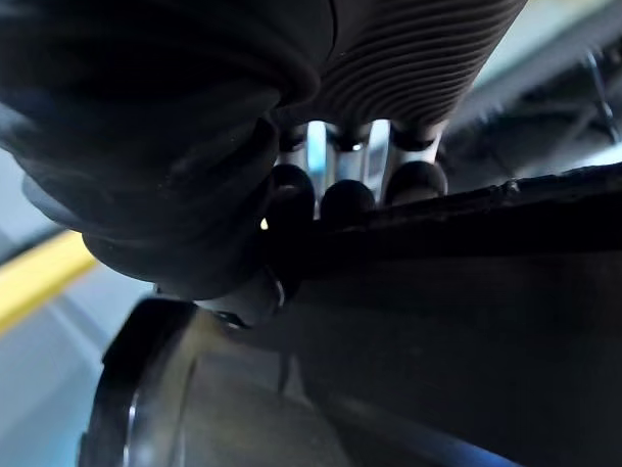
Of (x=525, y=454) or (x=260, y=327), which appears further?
(x=260, y=327)

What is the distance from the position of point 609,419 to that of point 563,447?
0.039 feet

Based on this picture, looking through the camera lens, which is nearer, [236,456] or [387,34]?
[387,34]

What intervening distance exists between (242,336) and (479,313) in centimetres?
8.4

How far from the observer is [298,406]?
0.104 metres

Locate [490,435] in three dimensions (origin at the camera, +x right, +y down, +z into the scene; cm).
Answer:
(4.7, 5.3, 7.9)

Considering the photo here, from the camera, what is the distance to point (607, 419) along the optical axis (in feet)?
0.228

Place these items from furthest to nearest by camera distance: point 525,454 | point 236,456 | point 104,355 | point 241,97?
point 104,355 → point 236,456 → point 525,454 → point 241,97

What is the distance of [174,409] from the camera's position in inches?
5.28

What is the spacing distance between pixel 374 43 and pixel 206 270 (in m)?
0.064

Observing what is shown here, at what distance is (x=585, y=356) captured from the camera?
75 millimetres

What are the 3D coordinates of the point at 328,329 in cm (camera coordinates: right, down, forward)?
(0.6, 3.3, 10.3)

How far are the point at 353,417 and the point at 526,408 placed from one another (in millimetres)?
47

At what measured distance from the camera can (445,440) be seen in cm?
8.4

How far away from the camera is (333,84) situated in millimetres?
81

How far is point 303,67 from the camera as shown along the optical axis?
0.190 ft

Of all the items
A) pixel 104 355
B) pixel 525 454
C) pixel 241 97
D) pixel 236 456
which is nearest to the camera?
pixel 241 97

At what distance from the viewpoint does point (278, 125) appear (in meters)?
0.101

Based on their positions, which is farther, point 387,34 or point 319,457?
point 319,457

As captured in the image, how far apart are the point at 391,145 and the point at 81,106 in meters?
0.101

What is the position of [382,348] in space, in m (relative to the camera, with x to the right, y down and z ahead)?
(0.022, 0.036, 0.095)

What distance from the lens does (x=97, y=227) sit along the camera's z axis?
60 mm

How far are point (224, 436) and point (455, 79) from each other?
0.470 ft
